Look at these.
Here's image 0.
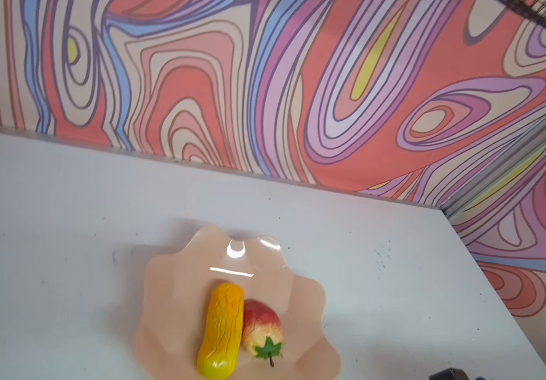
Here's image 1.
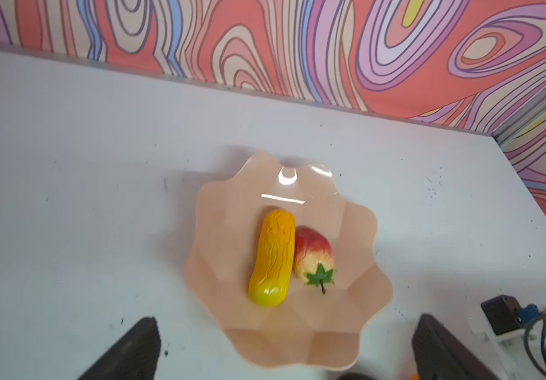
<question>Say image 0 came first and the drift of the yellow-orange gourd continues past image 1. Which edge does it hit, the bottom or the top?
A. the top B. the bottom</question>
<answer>A. the top</answer>
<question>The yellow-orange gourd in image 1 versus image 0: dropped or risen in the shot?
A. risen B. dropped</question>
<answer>A. risen</answer>
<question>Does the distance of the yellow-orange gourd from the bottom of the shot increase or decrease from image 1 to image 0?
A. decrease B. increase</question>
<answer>A. decrease</answer>
